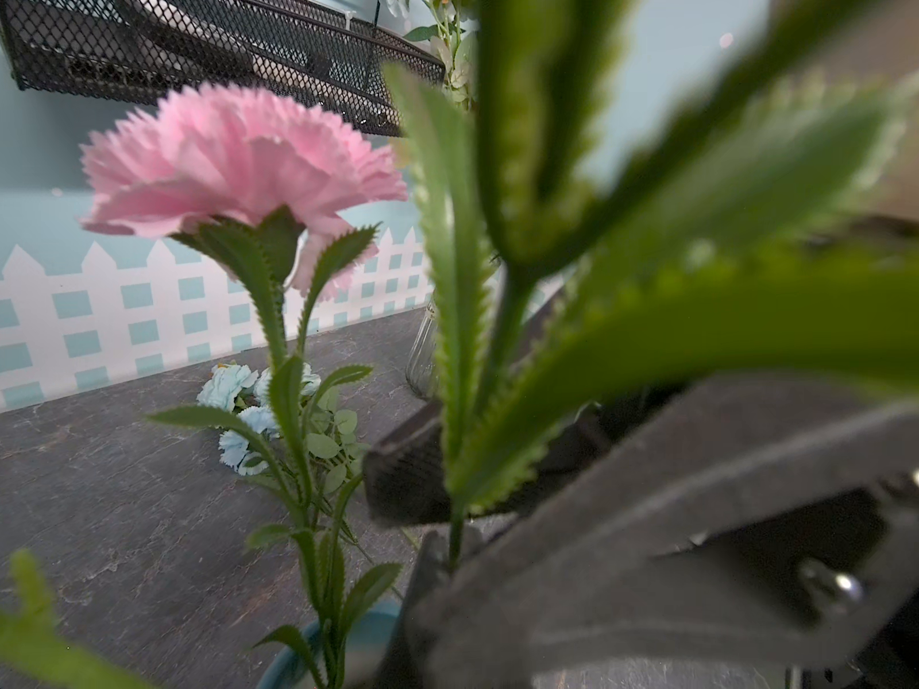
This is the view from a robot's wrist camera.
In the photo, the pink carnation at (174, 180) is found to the left of the gripper.
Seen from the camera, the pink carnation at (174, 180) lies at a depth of 74 mm.
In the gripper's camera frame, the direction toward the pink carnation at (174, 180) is up.
